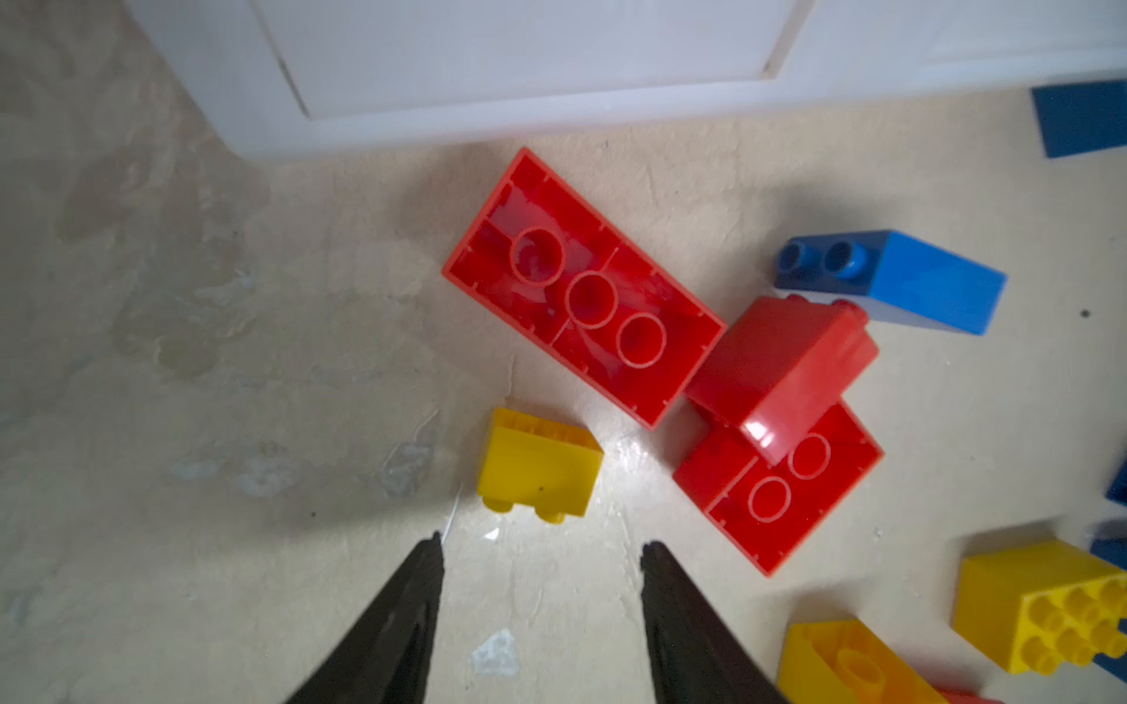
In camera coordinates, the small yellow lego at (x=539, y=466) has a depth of 108 mm.
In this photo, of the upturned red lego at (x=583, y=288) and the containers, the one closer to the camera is the containers.
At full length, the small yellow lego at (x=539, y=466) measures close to 32 mm.
